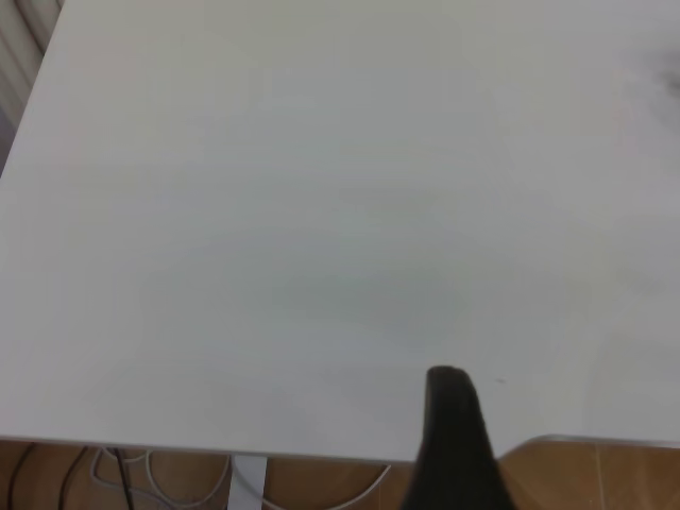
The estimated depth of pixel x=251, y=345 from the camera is 48.8 centimetres.
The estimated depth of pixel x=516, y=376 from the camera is 47.6 centimetres.
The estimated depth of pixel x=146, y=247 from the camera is 52.7 centimetres.
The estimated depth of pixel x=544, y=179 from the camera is 55.3 centimetres.
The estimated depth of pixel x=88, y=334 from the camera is 49.3 centimetres.
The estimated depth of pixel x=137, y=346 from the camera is 48.8 centimetres.
